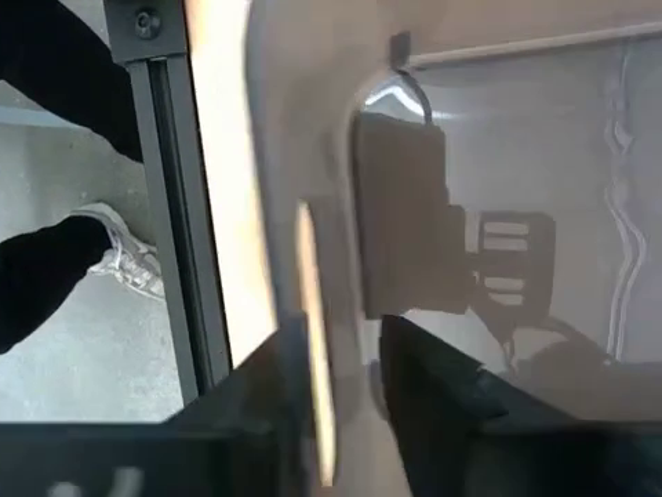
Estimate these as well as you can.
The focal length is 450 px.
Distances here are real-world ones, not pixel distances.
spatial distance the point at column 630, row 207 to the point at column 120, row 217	100.8 cm
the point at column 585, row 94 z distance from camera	12.5 cm
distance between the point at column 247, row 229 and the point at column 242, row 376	8.2 cm
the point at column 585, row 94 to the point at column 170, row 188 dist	13.0 cm
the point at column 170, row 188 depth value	15.1 cm
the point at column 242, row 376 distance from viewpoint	7.1 cm
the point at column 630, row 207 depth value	13.1 cm
